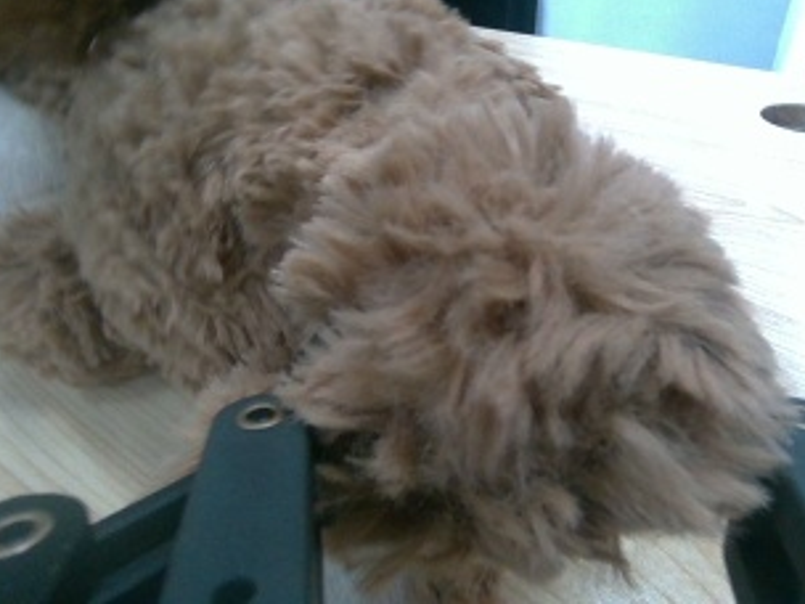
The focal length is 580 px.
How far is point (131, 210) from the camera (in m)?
0.12
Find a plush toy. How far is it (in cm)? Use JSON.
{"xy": [554, 414], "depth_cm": 6.7}
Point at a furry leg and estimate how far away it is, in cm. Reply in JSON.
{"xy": [56, 335], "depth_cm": 16.8}
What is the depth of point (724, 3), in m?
1.58
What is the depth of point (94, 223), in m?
0.12
